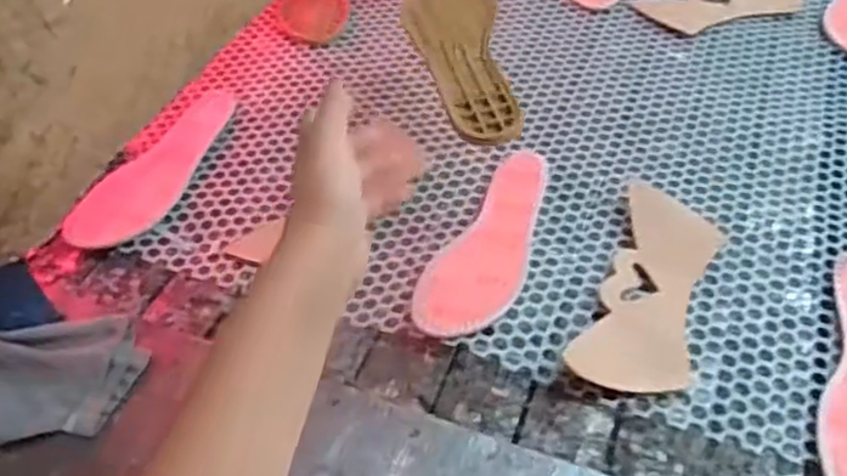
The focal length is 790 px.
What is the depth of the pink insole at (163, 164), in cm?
79.7
